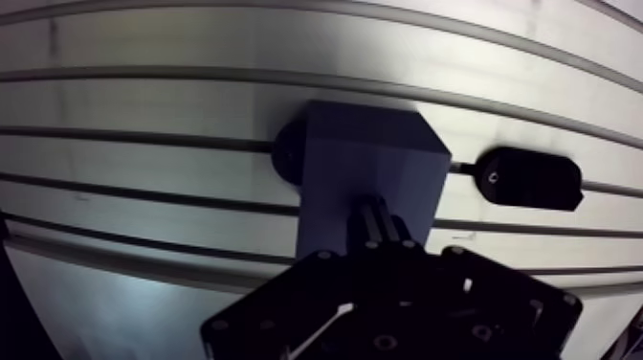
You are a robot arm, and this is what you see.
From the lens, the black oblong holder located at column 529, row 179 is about 241 millimetres away.
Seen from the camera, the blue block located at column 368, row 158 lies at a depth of 178 millimetres.
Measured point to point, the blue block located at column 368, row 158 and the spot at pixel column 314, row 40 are 89 millimetres apart.
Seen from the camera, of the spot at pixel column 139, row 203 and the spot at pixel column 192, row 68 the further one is the spot at pixel column 139, row 203.
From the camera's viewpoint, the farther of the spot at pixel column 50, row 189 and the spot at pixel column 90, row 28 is the spot at pixel column 50, row 189.
